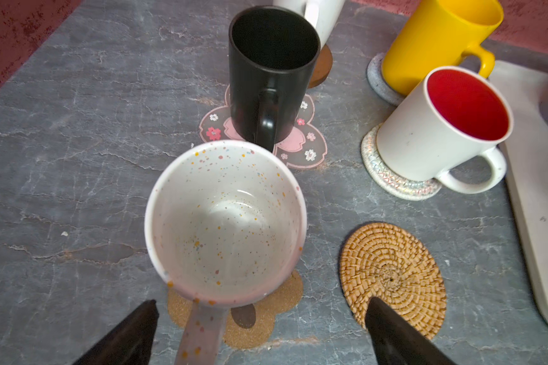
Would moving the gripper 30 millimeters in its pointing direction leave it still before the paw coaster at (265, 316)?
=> yes
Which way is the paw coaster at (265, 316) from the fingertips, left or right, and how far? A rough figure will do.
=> right by 5 millimeters
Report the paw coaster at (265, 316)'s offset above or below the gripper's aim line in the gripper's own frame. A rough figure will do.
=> down by 90 millimeters
